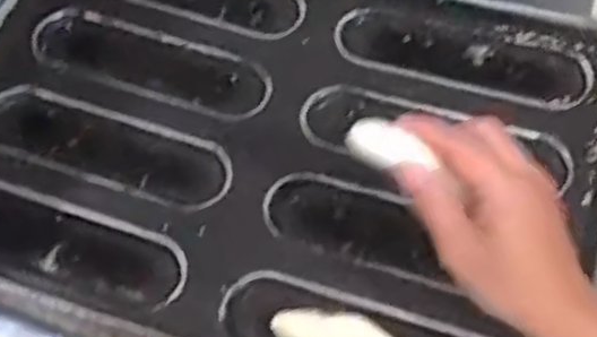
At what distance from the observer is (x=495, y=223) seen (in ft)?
1.485

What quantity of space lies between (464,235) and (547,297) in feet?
0.181

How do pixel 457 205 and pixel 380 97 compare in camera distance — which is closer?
pixel 457 205

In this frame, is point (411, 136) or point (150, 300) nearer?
point (411, 136)

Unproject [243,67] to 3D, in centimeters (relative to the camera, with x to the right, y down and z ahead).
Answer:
(-4.8, -8.8, 70.4)

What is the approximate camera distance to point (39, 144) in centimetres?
65.4

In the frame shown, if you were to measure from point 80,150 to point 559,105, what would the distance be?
0.393 meters

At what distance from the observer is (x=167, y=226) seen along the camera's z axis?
24.32 inches

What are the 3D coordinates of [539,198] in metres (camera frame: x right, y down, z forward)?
(0.133, 0.017, 0.450)

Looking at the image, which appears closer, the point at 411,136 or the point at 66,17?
the point at 411,136

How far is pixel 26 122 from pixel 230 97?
0.170m

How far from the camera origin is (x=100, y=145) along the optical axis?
655mm

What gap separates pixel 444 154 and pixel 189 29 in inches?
13.30

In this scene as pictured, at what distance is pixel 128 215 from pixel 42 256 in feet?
0.232

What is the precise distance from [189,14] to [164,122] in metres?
0.121

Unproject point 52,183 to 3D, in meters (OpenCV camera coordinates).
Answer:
(-0.196, 0.012, 0.637)

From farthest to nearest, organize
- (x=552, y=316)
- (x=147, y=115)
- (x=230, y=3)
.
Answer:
(x=230, y=3)
(x=147, y=115)
(x=552, y=316)

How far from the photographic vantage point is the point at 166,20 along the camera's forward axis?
0.729 metres

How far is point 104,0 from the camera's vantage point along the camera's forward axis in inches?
29.00

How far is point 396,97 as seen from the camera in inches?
26.83

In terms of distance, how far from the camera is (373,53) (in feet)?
2.325

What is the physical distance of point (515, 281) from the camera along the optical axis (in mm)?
448

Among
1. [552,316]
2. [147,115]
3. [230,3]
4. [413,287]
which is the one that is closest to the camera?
[552,316]
